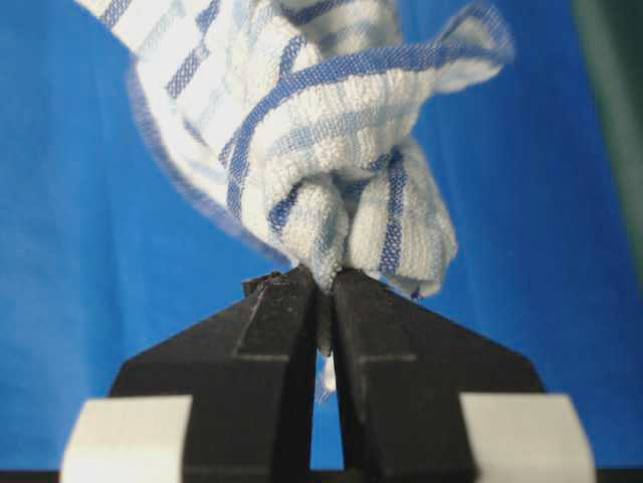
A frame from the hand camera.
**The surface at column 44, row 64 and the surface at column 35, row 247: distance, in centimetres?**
15.1 centimetres

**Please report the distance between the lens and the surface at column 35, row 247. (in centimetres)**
48.8 centimetres

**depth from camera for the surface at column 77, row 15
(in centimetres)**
53.8 centimetres

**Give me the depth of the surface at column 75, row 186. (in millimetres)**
504 millimetres

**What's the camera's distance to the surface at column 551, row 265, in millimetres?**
543 millimetres

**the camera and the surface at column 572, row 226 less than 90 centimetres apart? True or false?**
True

